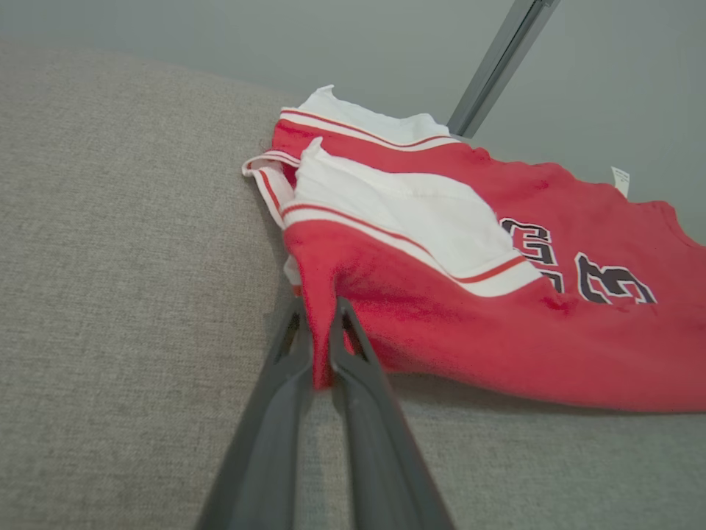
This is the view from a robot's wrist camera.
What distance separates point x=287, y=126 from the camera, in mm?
266 mm

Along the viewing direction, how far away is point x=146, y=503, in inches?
4.2 in

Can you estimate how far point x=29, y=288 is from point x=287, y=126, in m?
0.190 m

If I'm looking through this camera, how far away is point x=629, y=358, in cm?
20.0 cm

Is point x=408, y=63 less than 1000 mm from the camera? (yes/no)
Yes

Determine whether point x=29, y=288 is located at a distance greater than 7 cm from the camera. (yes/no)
Yes

